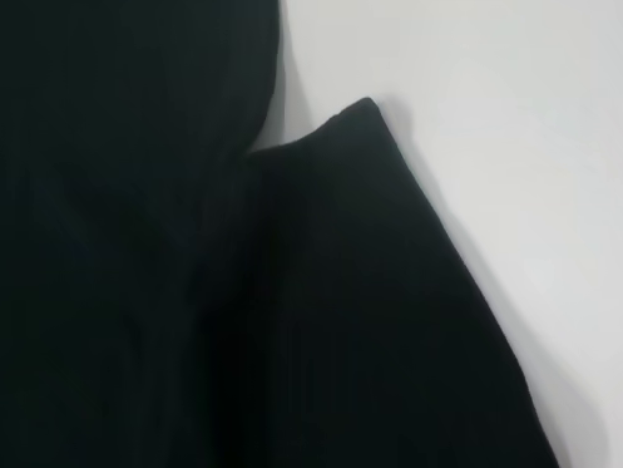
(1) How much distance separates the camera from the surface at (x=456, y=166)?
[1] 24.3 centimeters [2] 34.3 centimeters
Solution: 1
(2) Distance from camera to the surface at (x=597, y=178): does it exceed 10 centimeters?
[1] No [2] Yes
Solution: 2
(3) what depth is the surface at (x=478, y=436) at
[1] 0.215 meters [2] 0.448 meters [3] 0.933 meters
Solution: 1
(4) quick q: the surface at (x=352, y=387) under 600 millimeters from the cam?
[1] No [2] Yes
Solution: 2
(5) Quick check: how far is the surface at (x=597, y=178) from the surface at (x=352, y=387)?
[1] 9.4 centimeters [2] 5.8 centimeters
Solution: 1
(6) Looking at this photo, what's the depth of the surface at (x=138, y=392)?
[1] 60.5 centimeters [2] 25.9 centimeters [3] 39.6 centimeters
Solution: 2
